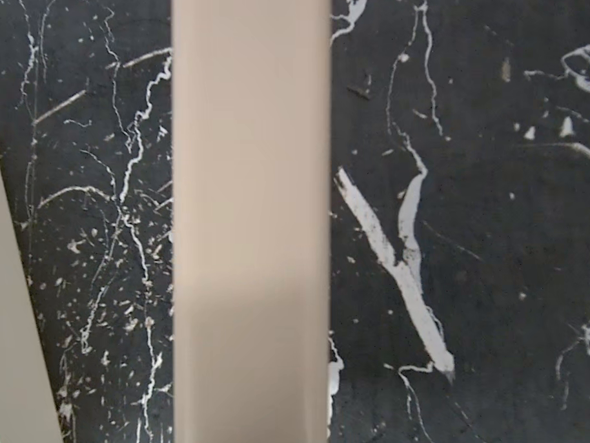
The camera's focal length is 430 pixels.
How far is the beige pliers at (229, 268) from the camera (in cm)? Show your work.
Real size ≈ 2.5 cm
Edges: (173, 268), (329, 268)
Size in pixels = 329 - 173 = 156 px
Distance from the camera = focal length * real size / size in pixels = 430 * 2.5 / 156 = 6.9 cm
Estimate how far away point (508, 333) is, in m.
0.153
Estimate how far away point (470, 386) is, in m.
0.153
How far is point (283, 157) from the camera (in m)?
0.068
